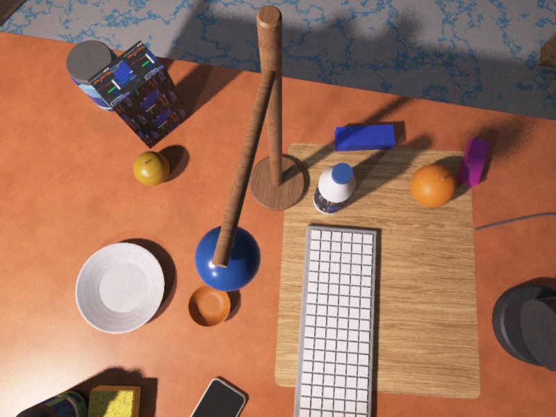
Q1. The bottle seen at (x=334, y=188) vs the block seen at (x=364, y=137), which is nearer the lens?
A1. The bottle.

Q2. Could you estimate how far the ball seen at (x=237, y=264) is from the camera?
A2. 30.3 cm.

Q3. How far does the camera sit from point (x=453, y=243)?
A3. 71.4 cm.

